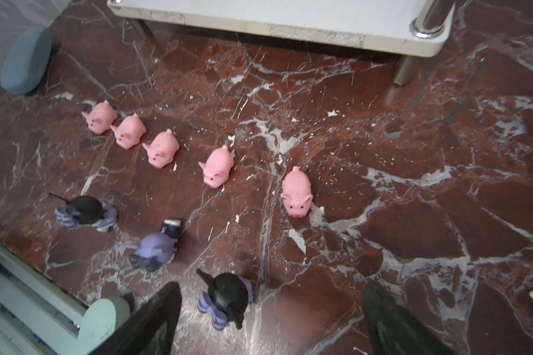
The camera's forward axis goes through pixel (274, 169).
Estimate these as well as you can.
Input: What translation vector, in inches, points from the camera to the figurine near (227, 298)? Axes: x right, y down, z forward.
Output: (-1.4, 3.8, 6.7)
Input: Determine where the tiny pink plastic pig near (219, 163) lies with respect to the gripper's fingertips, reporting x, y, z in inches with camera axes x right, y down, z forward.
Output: (-2.3, -2.5, 6.0)
